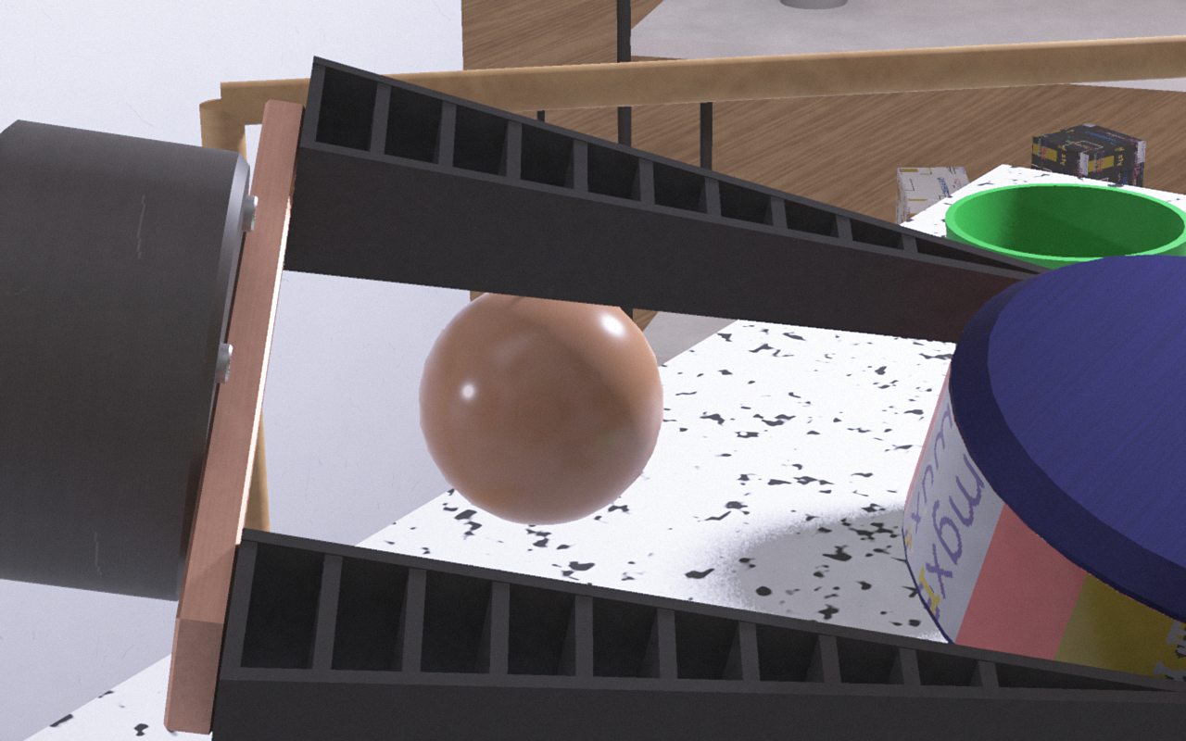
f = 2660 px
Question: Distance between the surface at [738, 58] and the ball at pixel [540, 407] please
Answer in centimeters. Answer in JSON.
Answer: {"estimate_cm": 8.9}

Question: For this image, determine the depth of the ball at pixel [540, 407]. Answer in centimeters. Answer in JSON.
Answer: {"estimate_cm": 58.6}

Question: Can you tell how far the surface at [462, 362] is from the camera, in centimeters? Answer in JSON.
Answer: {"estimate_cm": 59.4}

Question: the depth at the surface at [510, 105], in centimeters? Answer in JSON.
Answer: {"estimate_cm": 58.4}

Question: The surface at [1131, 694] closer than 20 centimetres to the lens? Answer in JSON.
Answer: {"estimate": false}

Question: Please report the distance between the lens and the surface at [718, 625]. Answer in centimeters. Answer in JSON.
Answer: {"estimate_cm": 32.3}

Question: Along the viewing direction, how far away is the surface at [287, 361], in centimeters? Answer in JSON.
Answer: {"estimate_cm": 139.0}

